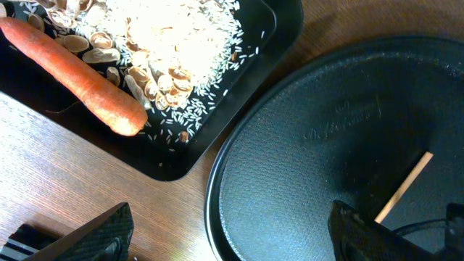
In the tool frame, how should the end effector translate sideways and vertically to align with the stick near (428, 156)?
22.2 cm to the right / 7.0 cm down

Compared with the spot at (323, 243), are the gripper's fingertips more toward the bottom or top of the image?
top

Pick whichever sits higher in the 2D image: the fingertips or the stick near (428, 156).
the stick near (428, 156)

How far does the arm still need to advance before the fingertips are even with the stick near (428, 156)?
15.5 cm

